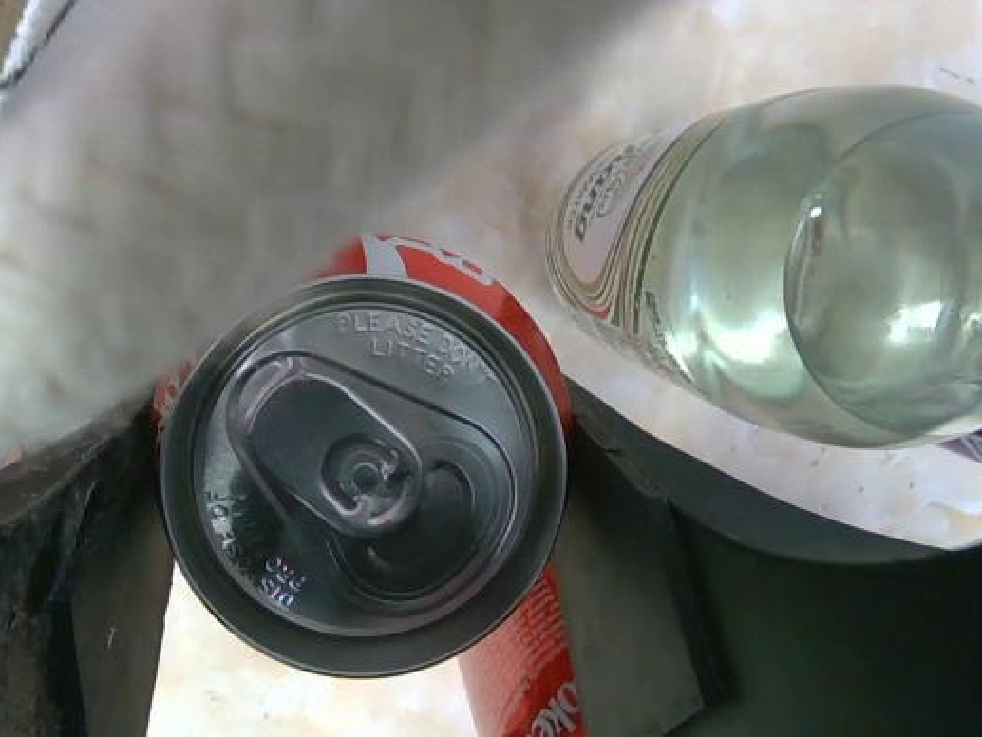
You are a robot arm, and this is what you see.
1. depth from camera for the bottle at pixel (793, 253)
Estimated at 112 mm.
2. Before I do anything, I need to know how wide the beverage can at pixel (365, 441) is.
I'd put it at 60 mm.
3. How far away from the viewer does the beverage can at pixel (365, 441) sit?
Maybe 101 mm.
